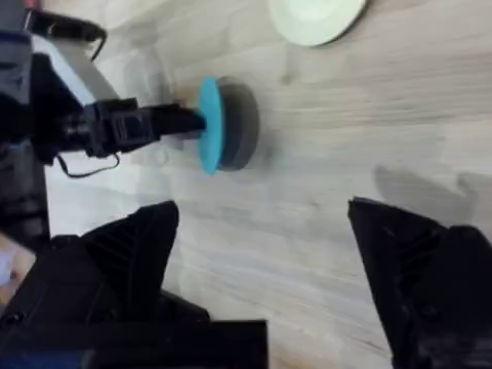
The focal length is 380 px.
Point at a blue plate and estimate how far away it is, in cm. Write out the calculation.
Position in the image: (211, 107)
Opposite edges: (211, 77), (211, 173)
Size in the image = 173 - 77 = 96 px
Real size: about 10.9 cm
Depth = focal length * real size / size in the image = 380 * 10.9 / 96 = 43.1 cm
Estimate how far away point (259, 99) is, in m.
0.411
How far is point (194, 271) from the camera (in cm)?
52.8
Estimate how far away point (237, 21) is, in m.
0.423
